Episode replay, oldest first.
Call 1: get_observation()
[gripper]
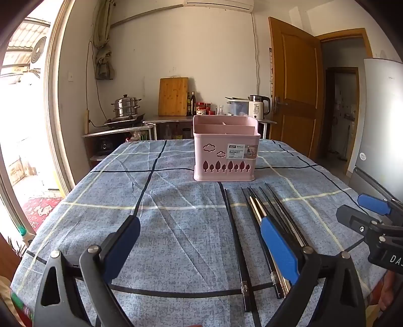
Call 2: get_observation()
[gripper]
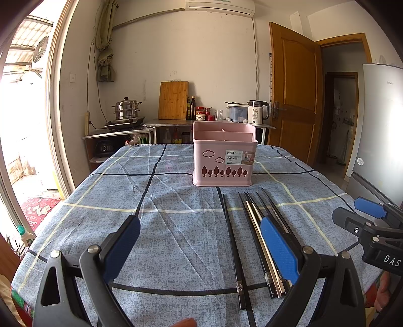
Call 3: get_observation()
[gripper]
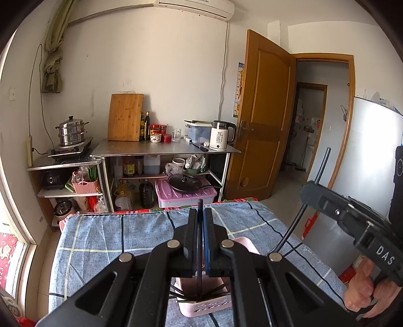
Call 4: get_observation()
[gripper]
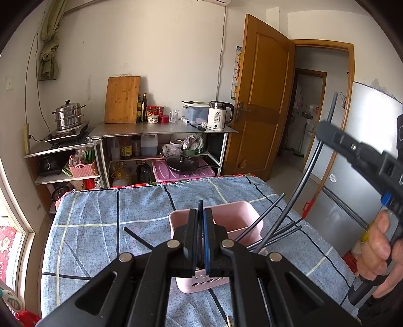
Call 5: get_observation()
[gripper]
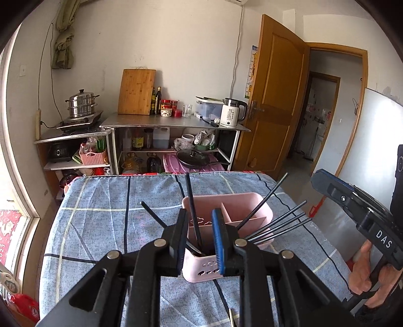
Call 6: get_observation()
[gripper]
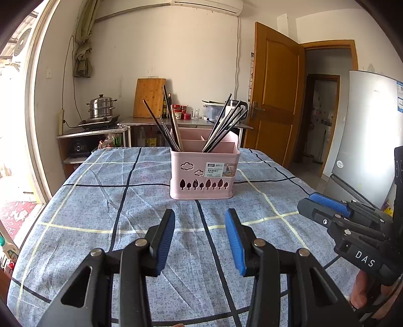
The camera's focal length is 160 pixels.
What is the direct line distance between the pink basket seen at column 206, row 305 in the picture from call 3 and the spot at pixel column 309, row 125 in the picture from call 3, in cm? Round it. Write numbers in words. Four hundred twenty-one centimetres
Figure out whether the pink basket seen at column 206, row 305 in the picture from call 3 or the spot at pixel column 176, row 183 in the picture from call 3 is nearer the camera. The pink basket seen at column 206, row 305 in the picture from call 3
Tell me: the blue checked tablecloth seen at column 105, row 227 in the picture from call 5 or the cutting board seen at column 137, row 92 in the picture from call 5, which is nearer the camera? The blue checked tablecloth
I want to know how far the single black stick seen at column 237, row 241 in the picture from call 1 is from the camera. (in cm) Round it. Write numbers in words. Twenty centimetres
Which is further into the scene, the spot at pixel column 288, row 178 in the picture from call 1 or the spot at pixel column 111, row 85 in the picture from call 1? The spot at pixel column 111, row 85 in the picture from call 1
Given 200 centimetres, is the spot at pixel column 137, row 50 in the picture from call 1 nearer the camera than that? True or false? True
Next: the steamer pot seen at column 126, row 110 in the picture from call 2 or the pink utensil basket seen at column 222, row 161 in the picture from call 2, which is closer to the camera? The pink utensil basket
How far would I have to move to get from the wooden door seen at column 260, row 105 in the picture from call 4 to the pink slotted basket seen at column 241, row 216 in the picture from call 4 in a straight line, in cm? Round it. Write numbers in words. One hundred forty-three centimetres
